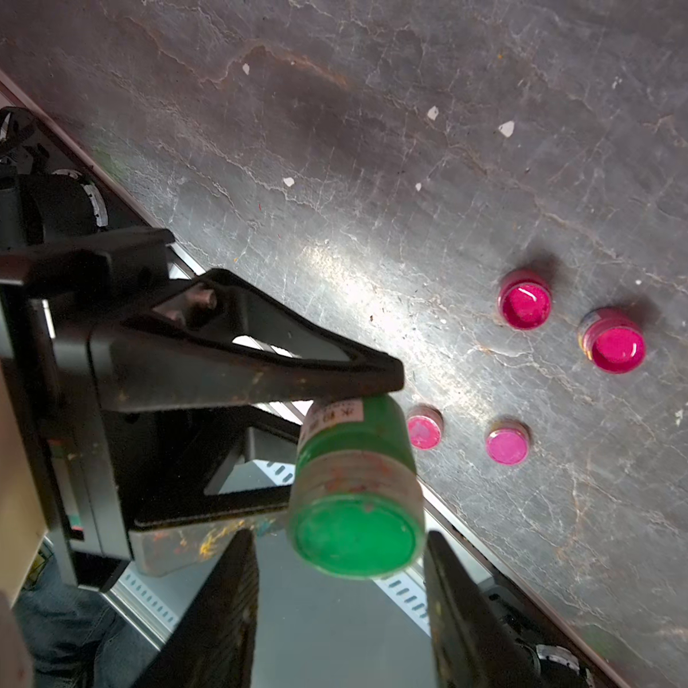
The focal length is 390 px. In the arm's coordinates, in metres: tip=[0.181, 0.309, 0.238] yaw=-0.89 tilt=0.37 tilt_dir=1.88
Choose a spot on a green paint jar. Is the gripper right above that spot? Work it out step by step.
Green paint jar: pixel (358, 505)
Going straight down, the gripper lands at: (344, 557)
Gap right in the image ≈ 0.003 m
Gap up in the image ≈ 0.017 m
Image right, in the arm's axes = (cos(yaw), sin(yaw)) = (cos(-0.89), sin(-0.89)) = (0.629, -0.777)
Image up, in the arm's axes = (-sin(yaw), cos(yaw)) = (0.777, 0.629)
Move = gap right × image right + gap up × image up = 0.003 × (0.629, -0.777) + 0.017 × (0.777, 0.629) = (0.015, 0.008) m
Target = tip + move = (0.181, 0.309) + (0.015, 0.008) = (0.196, 0.317) m
Length of the move = √(0.015² + 0.008²) = 0.017 m
Lined up (within 0.02 m)? 0.017 < 0.02, so yes
